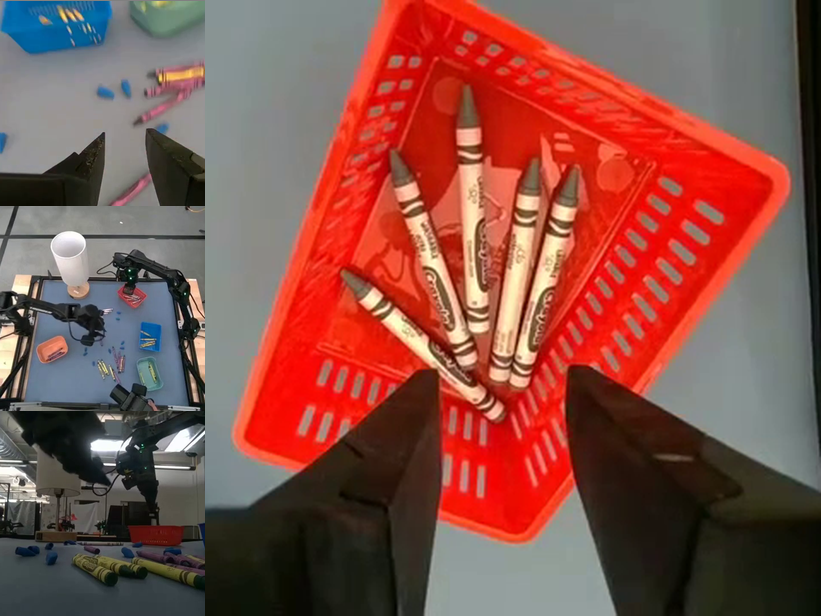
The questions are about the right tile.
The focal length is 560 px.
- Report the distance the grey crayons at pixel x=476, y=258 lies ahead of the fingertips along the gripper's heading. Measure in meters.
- 0.10 meters
